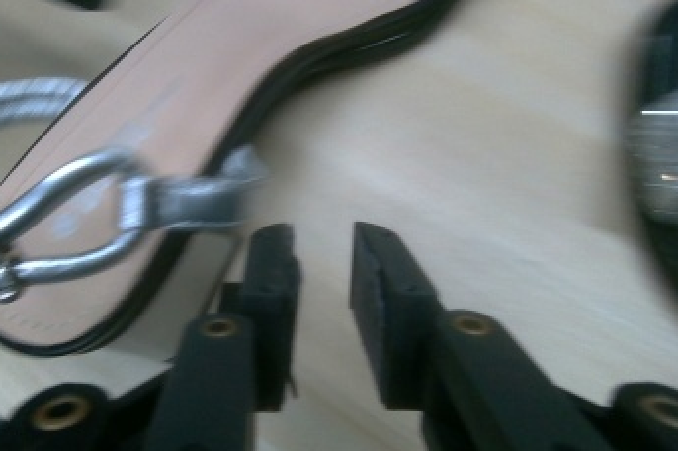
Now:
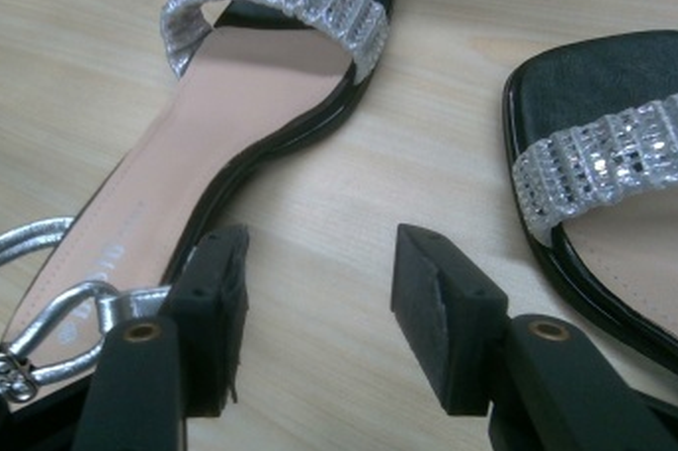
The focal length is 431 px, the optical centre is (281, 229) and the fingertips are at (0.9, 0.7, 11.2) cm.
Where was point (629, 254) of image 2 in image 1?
out of view
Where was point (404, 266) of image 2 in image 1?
[675, 266]
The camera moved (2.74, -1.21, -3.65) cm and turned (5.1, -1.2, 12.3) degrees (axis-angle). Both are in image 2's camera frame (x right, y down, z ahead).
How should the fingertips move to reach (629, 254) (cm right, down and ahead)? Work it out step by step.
Match in image 1: out of view, so can't triangulate
Depth ~ 14.5 cm
Right of the camera = (x - centre x) * depth / focal length = (629 - 281) * 14.5 / 431 = 11.7 cm
Down from the camera = (y - centre y) * depth / focal length = (254 - 229) * 14.5 / 431 = 0.8 cm
From the fingertips = (right, down, depth) - fingertips = (11.7, 0.8, 14.5) - (0.9, 0.7, 11.2) = (10.8, 0.1, 3.3) cm
If I closed now, would that point be between the fingertips? no
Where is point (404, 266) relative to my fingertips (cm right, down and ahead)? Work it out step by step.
Match in image 1: (675, 266)
Lens distortion: small
Without the rotation = (675, 266) rotated by (-5.1, 1.2, -12.3) degrees = (696, 218)
Parallax in x = 696 - 404 = 292 px
Pixels from centre = 696 - 281 = 415 px
Depth = (focal length * move right - pixels from centre * move ahead) / parallax = (431 * 2.74 - 415 * (-3.65)) / 292 = (1180.94 - (-1514.75)) / 292 = 2695.69 / 292 = 9.2 cm
Right of the camera = (x - centre x) * depth / focal length = (404 - 281) * 9.2 / 431 = 2.6 cm
Down from the camera = (y - centre y) * depth / focal length = (266 - 229) * 9.2 / 431 = 0.8 cm
From the fingertips = (right, down, depth) - fingertips = (2.6, 0.8, 9.2) - (0.9, 0.7, 11.2) = (1.7, 0.1, -2.0) cm
If I closed now, would that point be between the fingertips? yes
